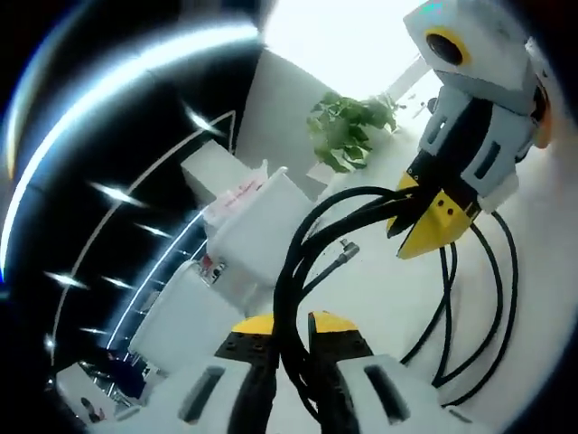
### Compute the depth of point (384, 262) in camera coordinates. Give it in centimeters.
Maybe 22.7 centimeters.

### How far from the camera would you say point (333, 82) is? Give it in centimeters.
Depth: 184.0 centimeters.

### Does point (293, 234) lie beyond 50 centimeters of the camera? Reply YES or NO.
YES

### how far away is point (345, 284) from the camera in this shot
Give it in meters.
I'd say 0.271 meters.

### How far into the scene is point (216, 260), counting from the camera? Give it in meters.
I'd estimate 0.593 meters.

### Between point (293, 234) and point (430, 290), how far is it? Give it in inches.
The distance is about 21.1 inches.

